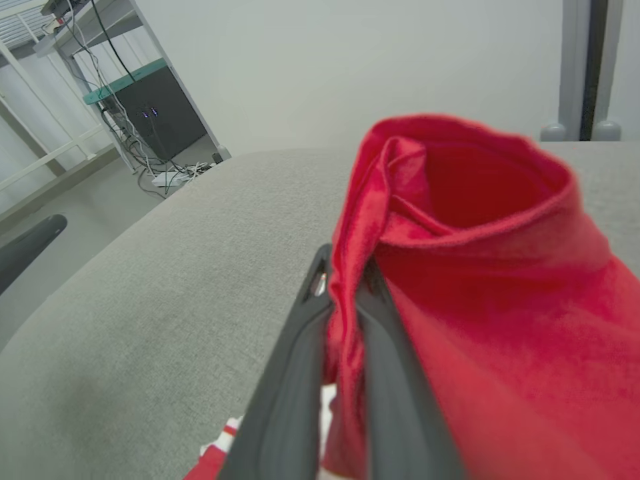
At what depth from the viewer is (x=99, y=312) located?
35.2 centimetres

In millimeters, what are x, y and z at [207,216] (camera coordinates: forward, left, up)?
(441, 146, 32)

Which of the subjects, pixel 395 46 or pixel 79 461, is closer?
pixel 79 461

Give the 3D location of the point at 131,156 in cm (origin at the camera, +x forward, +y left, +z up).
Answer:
(182.6, 101.1, 45.2)

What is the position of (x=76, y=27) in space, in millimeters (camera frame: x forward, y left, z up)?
(1368, 1002, 874)

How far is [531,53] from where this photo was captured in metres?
0.482

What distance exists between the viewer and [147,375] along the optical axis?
0.260m

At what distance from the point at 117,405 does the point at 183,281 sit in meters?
0.117

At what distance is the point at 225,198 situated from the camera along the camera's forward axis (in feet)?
1.543

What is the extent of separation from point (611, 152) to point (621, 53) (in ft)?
1.001

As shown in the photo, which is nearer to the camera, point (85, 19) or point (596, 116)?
point (596, 116)

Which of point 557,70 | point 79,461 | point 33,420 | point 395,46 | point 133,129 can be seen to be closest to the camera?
point 79,461

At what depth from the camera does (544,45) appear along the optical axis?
0.466 m

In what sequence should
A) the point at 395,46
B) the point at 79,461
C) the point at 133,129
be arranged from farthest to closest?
the point at 133,129, the point at 395,46, the point at 79,461

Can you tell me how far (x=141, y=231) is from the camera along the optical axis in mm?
489

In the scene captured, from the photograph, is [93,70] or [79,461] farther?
[93,70]

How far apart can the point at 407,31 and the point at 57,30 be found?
1.712 metres

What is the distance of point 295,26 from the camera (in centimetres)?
69.3

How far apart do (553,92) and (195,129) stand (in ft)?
5.138

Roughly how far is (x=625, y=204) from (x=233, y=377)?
11.71 inches

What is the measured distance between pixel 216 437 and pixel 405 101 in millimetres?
659

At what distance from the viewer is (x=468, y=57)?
0.540 meters

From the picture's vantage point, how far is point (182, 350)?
0.865ft
